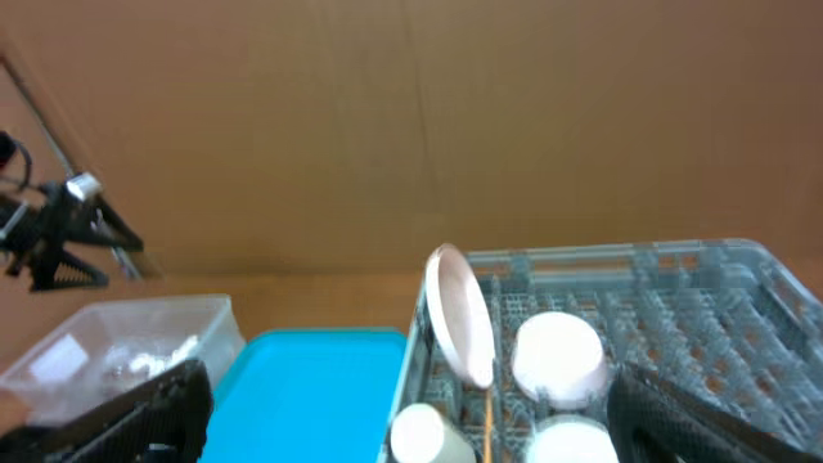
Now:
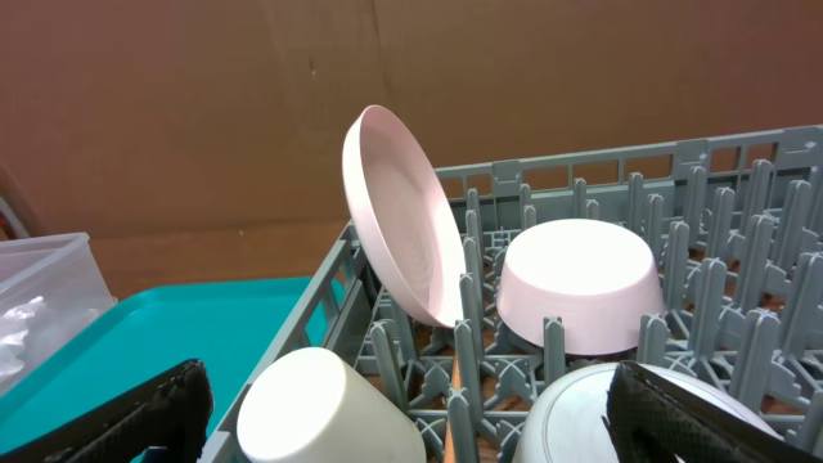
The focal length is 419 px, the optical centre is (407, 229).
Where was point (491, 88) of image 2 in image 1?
[509, 189]
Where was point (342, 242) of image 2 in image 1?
[416, 325]
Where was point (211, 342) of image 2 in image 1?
[323, 377]
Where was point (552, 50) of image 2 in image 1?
[554, 168]
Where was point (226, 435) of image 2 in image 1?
[386, 455]
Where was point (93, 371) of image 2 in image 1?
[247, 394]
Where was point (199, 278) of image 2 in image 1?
[297, 322]
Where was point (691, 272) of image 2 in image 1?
[634, 345]
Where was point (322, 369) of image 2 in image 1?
[429, 420]
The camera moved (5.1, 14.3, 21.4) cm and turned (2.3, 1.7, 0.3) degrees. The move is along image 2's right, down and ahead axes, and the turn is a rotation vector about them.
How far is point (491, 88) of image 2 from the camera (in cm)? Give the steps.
Same point in image 1: (509, 189)
Lens distortion: small
With the camera's turn undone = (509, 189) rotated by (-2.3, -1.7, -0.3) degrees = (495, 206)
Disparity in y = 206 - 88 = 118 px
Pixels from centre = 206 - 229 = -23 px
Depth = (focal length · move down - pixels from centre · move ahead) / disparity = (419 · 14.3 - (-23) · 21.4) / 118 = (5991.7 - (-492.2)) / 118 = 6483.9 / 118 = 54.9 cm
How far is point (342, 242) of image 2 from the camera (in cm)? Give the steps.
Same point in image 1: (416, 325)
Lens distortion: small
With the camera's turn undone = (416, 325) rotated by (-2.3, -1.7, -0.3) degrees = (404, 343)
Disparity in y = 343 - 242 = 101 px
Pixels from centre = 343 - 229 = 114 px
Depth = (focal length · move down - pixels from centre · move ahead) / disparity = (419 · 14.3 - 114 · 21.4) / 101 = (5991.7 - 2439.6) / 101 = 3552.1 / 101 = 35.2 cm
